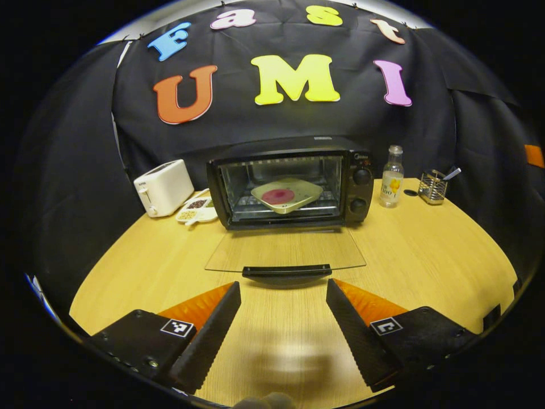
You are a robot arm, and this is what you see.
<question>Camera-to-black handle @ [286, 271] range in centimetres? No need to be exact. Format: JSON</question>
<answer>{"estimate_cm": 24}</answer>
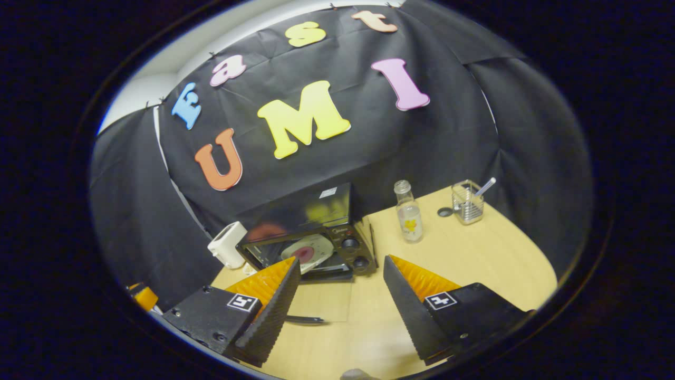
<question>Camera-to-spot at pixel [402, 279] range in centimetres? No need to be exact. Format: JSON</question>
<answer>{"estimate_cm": 10}</answer>
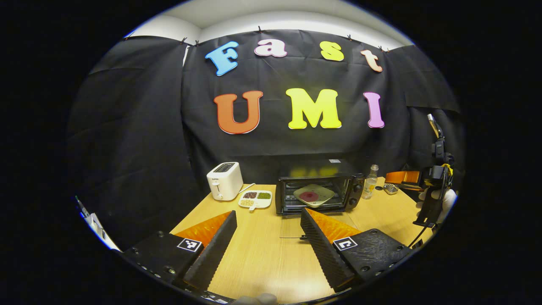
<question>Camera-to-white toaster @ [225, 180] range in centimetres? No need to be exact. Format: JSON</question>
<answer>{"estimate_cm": 56}</answer>
